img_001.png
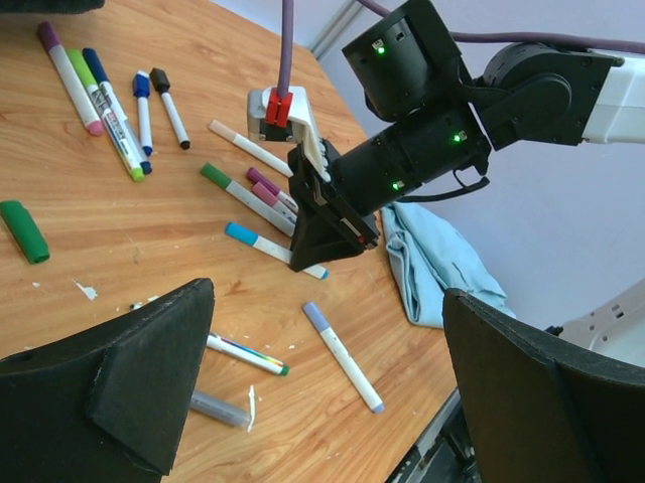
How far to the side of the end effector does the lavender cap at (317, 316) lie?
left: 13 mm

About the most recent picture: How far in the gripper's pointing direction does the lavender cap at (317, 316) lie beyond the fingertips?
110 mm

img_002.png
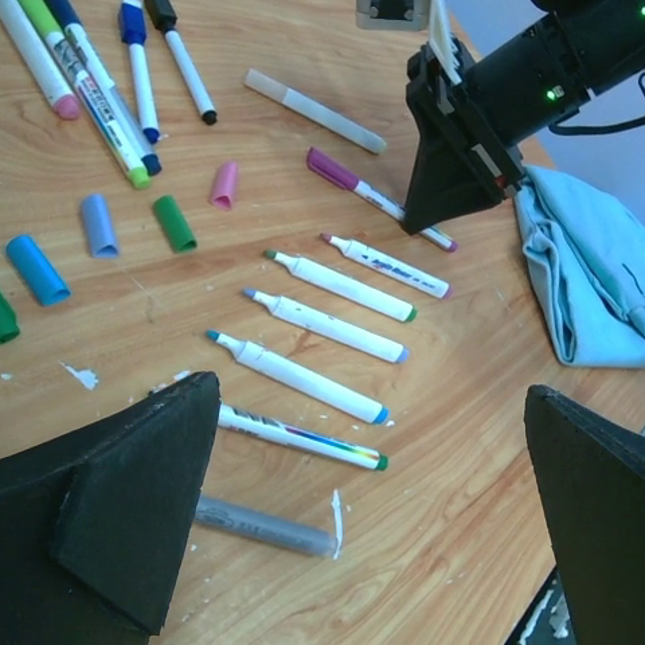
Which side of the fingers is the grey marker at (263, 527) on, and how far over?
left: 48 mm

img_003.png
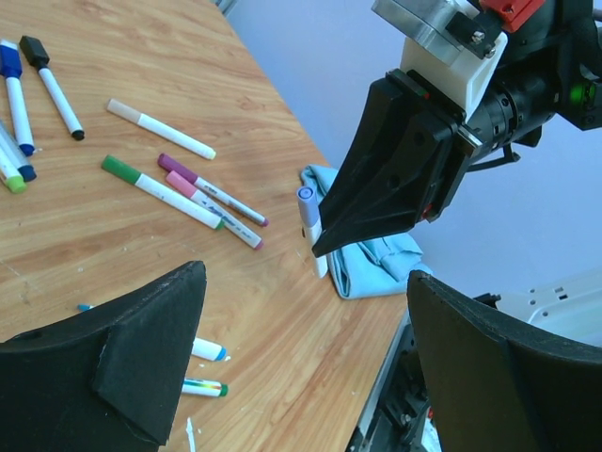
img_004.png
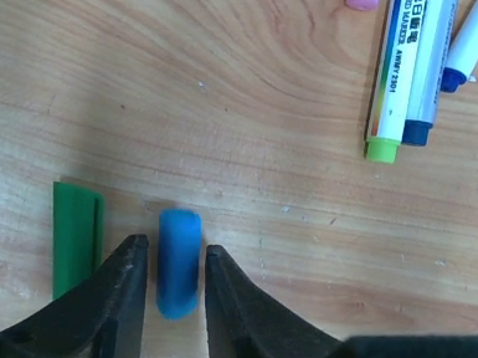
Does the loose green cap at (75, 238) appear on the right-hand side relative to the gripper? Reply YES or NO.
NO

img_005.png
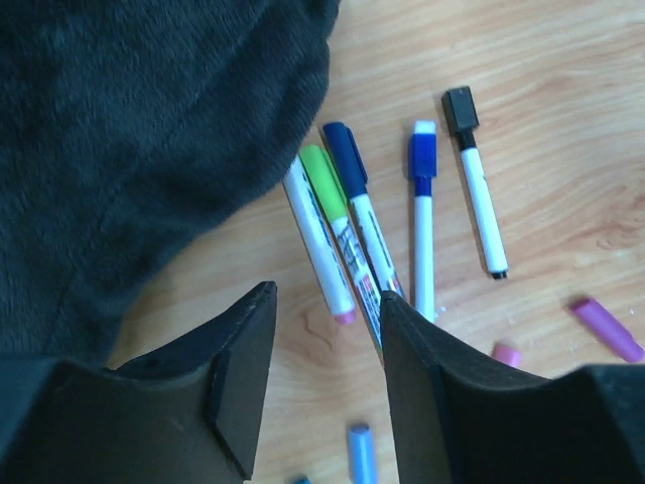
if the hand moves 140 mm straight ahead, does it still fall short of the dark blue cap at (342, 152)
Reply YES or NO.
NO

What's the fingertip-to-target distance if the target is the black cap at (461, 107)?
129 mm

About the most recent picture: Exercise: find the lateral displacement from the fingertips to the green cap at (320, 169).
left: 5 mm

